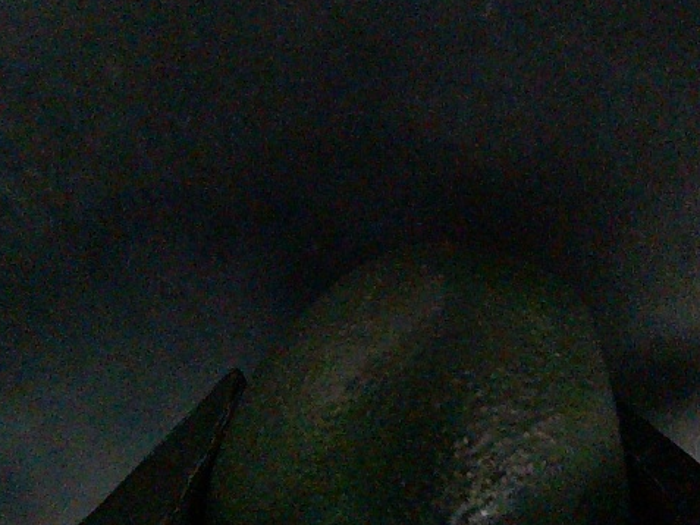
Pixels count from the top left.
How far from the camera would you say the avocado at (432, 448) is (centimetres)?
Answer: 6.1 cm
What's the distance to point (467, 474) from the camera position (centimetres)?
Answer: 6.0 cm
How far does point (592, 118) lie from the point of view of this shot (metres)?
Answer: 0.105 m
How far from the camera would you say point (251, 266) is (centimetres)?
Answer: 12.7 cm
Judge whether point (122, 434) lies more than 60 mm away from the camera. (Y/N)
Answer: Y
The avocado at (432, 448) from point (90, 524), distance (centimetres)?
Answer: 3.9 cm
